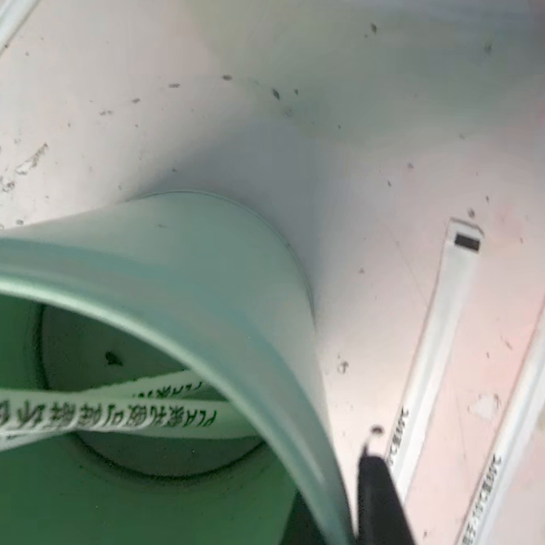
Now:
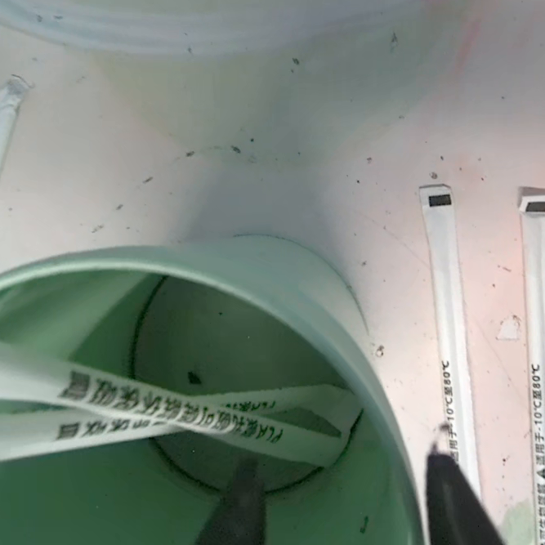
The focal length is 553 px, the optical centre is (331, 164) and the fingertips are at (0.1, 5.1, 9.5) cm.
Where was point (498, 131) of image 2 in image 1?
out of view
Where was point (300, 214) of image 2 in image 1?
[311, 192]
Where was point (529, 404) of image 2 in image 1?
[474, 491]
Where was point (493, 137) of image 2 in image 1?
out of view
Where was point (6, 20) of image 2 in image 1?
out of view
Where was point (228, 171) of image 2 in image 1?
[259, 113]
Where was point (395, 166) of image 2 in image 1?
[434, 185]
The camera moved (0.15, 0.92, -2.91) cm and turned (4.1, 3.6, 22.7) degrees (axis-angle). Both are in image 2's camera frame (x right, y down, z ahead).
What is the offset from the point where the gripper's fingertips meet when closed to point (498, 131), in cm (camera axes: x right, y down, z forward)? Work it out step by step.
Match in image 1: out of view, so can't triangulate
Estimated depth ≈ 26.2 cm
Right of the camera = (x - centre x) · depth / focal length = (498 - 331) · 26.2 / 553 = 7.9 cm
Down from the camera = (y - centre y) · depth / focal length = (131 - 164) · 26.2 / 553 = -1.6 cm
Offset = (right, down, depth) - fingertips = (7.9, -1.6, 26.2) - (0.1, 5.1, 9.5) = (7.8, -6.7, 16.7) cm
Would closing now pinch that exact spot? no
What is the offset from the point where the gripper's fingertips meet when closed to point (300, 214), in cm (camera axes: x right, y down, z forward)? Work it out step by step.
Match in image 1: (311, 192)
Lens distortion: small, but non-square pixels can throw off triangulation
Estimated depth ≈ 25.7 cm
Right of the camera ≈ -1.5 cm
Down from the camera ≈ 2.1 cm
Offset = (right, down, depth) - fingertips = (-1.5, 2.1, 25.7) - (0.1, 5.1, 9.5) = (-1.6, -3.0, 16.2) cm
Would closing now pinch that exact spot? no
